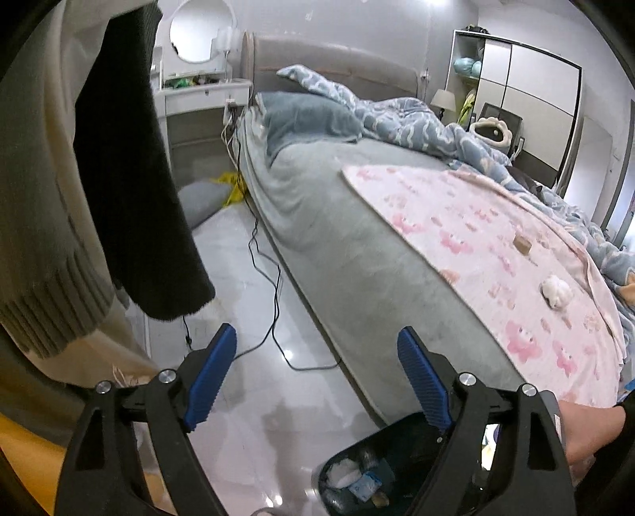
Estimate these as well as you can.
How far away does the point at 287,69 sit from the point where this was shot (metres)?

1.014m

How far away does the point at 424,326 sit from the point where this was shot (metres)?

0.324m

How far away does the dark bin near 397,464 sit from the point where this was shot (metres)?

0.381m

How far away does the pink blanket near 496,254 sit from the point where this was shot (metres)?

0.355m

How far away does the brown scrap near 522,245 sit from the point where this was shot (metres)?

0.375m

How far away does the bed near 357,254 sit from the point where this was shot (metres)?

0.457m

